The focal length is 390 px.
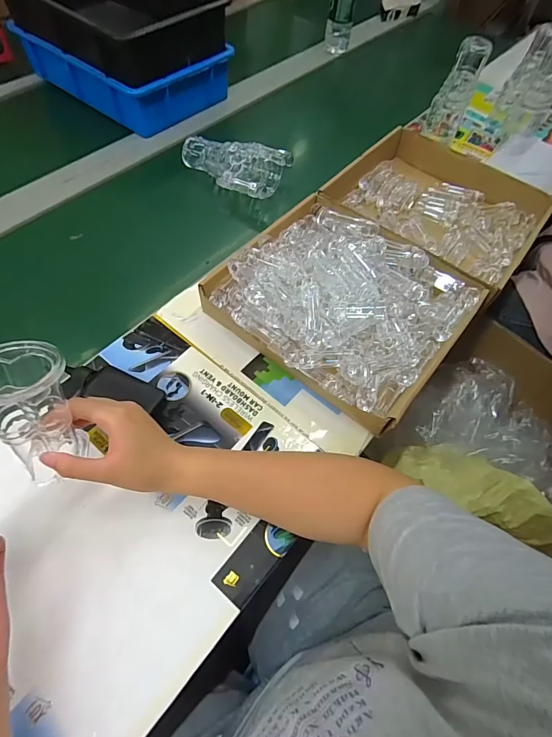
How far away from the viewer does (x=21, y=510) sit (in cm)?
40.7

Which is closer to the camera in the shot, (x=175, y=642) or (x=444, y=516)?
(x=444, y=516)

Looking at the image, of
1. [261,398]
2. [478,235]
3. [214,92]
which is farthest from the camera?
[214,92]

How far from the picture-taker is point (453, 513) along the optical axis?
0.315 metres

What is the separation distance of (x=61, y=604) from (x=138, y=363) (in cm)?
27.0

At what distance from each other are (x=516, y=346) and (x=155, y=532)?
65.9 cm

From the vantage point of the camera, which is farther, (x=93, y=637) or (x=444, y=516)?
(x=93, y=637)

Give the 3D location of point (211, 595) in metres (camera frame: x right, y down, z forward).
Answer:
(-0.063, 0.220, 0.379)

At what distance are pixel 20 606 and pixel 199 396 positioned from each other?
266mm

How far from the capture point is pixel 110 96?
0.743 metres

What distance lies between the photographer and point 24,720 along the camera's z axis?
0.323 m

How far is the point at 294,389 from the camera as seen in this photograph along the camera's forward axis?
1.658 ft

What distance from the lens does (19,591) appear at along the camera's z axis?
0.367 metres

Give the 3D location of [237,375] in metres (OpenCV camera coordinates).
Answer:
(-0.050, 0.010, 0.507)

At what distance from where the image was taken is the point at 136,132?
77.9 cm

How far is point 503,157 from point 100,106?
0.856 m

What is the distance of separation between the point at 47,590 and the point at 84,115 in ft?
3.482

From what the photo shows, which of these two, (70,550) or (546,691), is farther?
(70,550)

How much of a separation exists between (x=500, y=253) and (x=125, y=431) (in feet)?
2.032

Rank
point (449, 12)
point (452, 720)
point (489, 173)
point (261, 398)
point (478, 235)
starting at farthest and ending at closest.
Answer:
point (449, 12)
point (489, 173)
point (478, 235)
point (261, 398)
point (452, 720)

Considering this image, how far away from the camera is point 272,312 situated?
0.488 meters

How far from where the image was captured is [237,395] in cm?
49.6

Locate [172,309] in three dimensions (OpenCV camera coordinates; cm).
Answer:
(-14.8, -8.5, 55.5)
